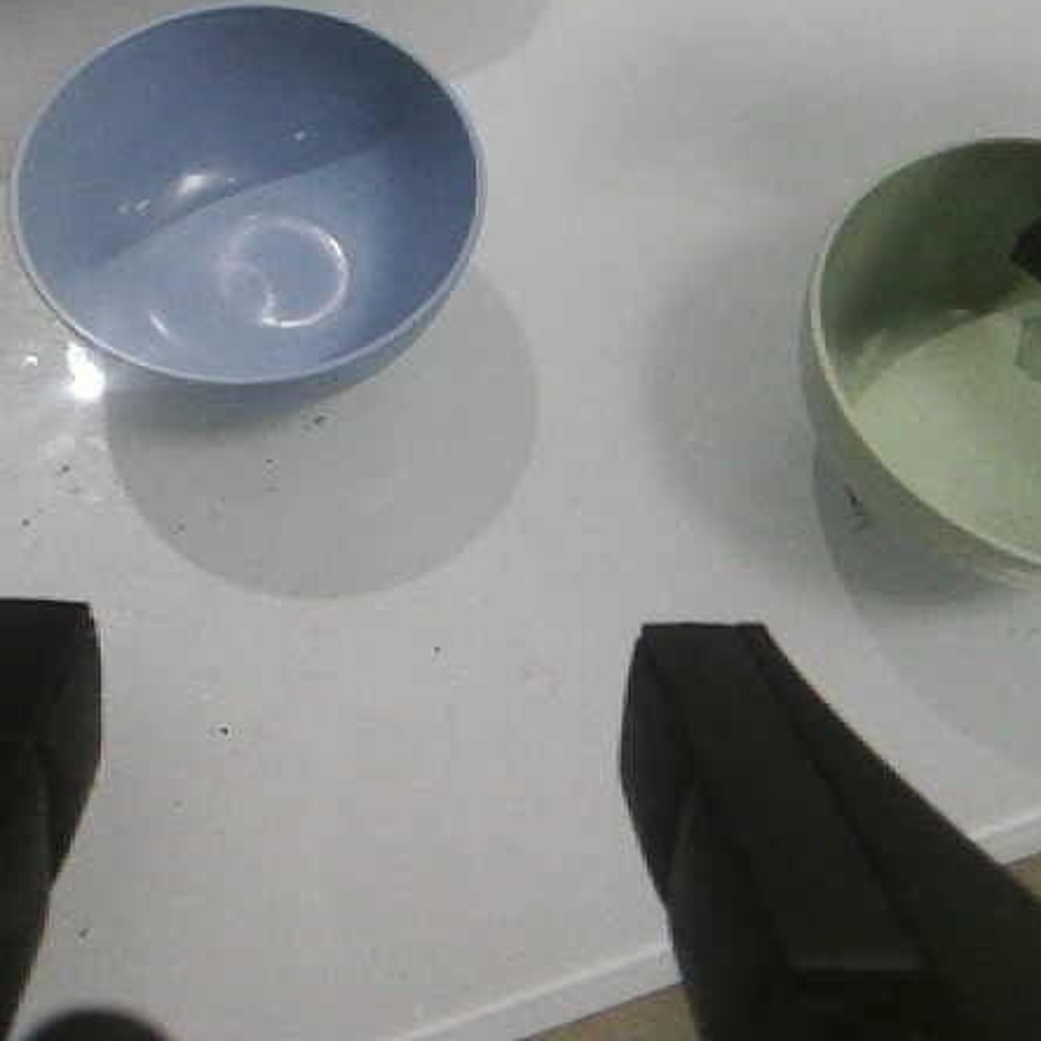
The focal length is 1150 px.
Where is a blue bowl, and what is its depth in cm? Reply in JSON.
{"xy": [247, 195], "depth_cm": 38.4}
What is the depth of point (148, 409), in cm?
36.0
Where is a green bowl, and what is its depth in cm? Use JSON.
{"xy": [962, 385], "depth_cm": 35.4}
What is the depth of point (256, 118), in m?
0.38
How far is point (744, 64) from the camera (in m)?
0.42
